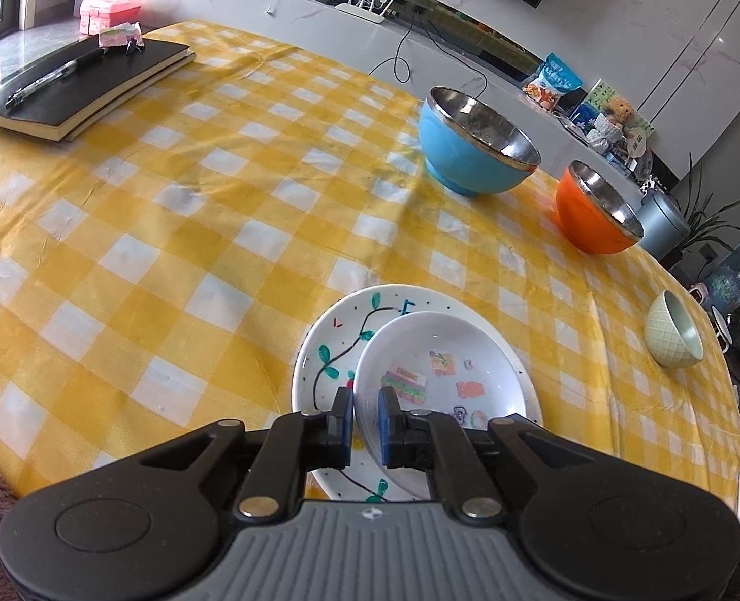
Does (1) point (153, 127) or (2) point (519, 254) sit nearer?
(1) point (153, 127)

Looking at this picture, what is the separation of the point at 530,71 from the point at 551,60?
126 mm

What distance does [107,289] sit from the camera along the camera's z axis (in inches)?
6.49

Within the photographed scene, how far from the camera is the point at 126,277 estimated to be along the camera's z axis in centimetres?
17.3

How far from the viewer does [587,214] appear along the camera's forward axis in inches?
14.17

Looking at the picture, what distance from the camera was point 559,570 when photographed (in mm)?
40

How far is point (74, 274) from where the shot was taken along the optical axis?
0.524 ft

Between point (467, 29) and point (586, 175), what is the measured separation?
54.25 inches

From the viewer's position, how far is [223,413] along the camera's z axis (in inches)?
6.20

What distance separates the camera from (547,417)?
0.233 meters

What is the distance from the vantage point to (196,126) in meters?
0.268

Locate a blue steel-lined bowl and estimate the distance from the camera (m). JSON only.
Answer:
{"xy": [467, 156], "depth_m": 0.297}

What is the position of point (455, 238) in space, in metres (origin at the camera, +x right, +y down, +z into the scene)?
(0.070, -0.052, 0.306)

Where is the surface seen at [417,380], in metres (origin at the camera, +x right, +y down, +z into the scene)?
(0.023, 0.039, 0.181)

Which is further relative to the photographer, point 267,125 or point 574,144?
point 574,144

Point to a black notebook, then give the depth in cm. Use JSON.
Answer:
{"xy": [81, 90], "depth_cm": 21.0}

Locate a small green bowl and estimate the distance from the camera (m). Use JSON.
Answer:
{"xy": [672, 336], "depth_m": 0.307}

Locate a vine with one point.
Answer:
[356,340]

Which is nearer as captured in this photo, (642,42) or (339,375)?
(339,375)

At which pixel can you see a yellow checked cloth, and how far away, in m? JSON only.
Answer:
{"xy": [218, 232], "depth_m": 0.215}

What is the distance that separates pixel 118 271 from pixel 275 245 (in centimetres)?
9.6

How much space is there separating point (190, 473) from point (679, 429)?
0.461 m
